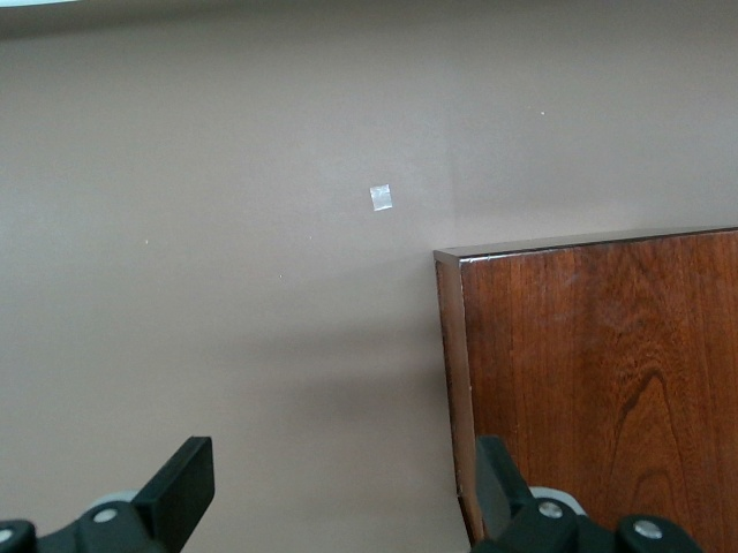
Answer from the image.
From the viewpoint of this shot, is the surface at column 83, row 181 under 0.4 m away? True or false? false
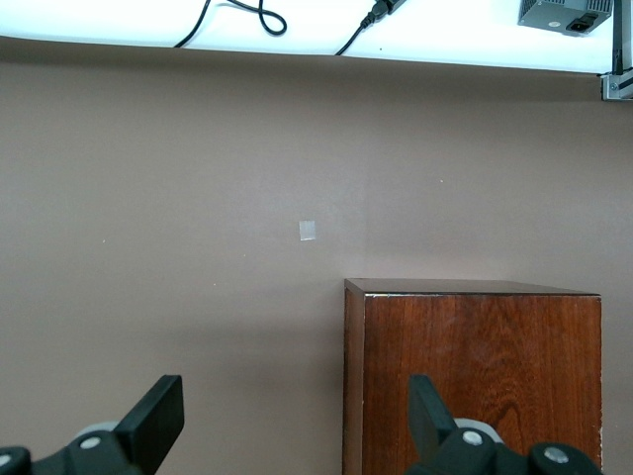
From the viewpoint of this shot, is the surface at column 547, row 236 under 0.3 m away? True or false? false
